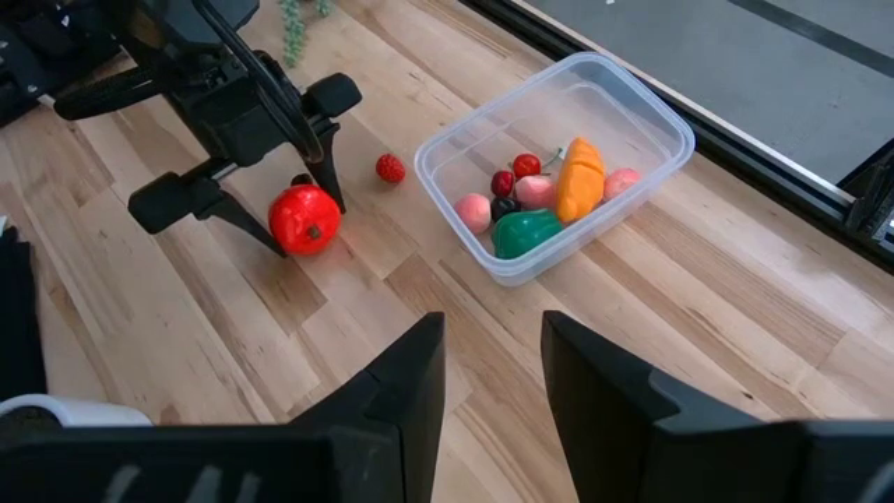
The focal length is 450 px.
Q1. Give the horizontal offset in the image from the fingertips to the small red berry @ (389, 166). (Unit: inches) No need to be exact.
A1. Should be 3 in to the left.

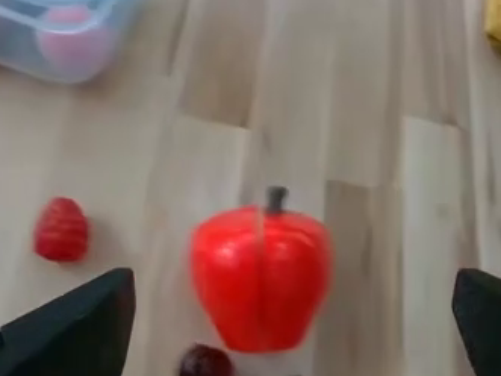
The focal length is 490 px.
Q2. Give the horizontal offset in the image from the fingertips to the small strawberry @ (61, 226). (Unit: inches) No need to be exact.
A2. Should be 4 in to the left.

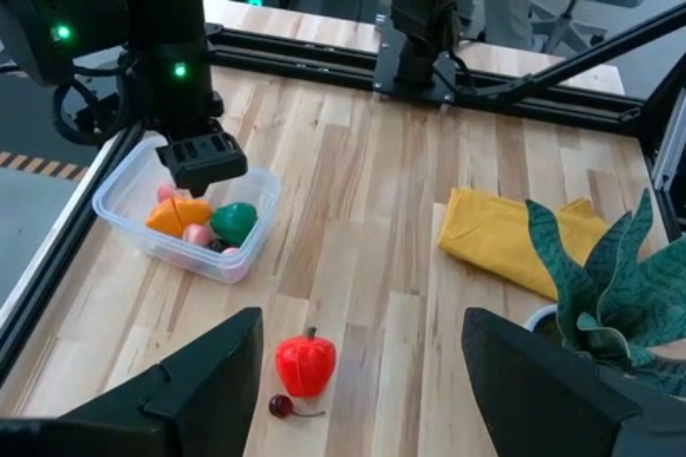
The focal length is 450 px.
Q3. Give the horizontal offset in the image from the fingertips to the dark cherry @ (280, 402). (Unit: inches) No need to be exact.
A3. Should be 2 in to the left.

